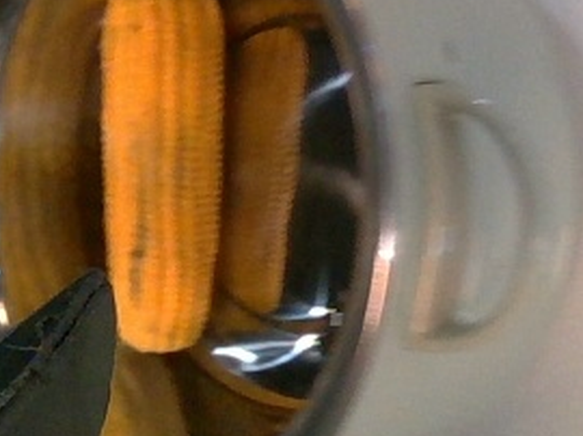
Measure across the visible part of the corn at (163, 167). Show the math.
Physical size ≈ 4.5 cm
Edge pixels: (104, 167), (221, 167)
Size in pixels = 221 − 104 = 117 px
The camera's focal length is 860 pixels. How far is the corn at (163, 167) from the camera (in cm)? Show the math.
Depth = focal length × physical size ÷ size in pixels = 860 × 4.5 ÷ 117 = 33.1 cm
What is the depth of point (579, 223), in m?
0.343
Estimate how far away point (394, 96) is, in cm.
22.9
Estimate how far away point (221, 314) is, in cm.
37.7
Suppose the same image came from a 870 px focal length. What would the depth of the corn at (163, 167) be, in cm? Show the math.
Depth = focal length × physical size ÷ size in pixels = 870 × 4.5 ÷ 117 = 33.5 cm
